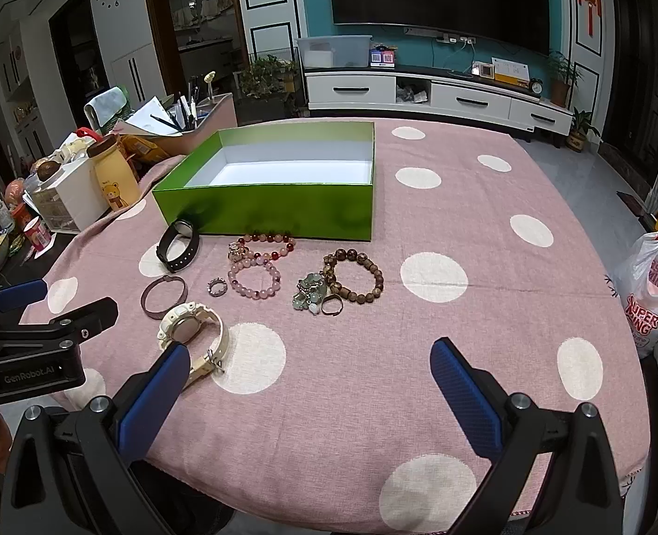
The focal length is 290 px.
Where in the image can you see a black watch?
[178,246]

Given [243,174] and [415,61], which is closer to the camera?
[243,174]

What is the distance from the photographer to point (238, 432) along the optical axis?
186mm

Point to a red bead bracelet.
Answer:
[264, 243]

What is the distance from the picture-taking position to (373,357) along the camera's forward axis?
227 mm

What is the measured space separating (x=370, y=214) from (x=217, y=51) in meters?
3.87

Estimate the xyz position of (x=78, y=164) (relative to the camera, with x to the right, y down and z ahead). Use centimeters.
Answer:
(-45.5, -18.8, 34.9)

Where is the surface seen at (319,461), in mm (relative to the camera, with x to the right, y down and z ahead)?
(-4, 138, 170)

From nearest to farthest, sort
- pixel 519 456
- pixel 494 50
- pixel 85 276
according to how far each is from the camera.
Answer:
pixel 519 456
pixel 85 276
pixel 494 50

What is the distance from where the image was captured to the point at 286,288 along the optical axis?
283mm

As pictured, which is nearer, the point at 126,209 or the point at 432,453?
the point at 432,453

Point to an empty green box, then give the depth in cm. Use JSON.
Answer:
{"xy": [269, 211], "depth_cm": 30.7}

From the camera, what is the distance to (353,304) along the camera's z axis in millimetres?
266

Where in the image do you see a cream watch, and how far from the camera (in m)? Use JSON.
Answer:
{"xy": [192, 330], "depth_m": 0.235}

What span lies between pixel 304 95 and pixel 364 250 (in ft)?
6.52

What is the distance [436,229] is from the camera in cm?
33.0

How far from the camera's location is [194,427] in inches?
7.33

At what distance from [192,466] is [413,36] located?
2355mm

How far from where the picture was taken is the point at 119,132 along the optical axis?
42.3cm

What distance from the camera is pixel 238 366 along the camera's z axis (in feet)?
0.74

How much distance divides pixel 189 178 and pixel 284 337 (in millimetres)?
295

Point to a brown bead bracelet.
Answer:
[355, 275]

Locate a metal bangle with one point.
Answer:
[164, 293]
